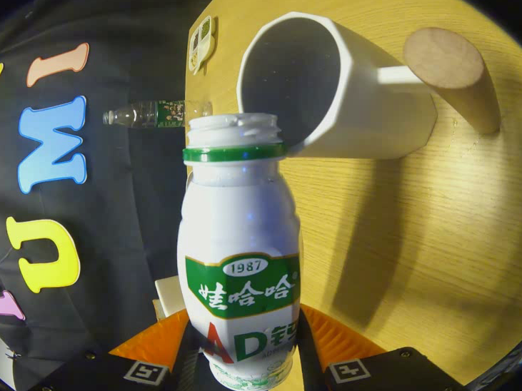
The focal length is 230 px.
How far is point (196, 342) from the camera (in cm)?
10.7
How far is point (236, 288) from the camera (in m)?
0.084
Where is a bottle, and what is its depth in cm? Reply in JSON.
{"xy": [240, 251], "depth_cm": 8.1}
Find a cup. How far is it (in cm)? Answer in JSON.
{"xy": [358, 105], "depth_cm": 7.4}
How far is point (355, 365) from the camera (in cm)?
6.2
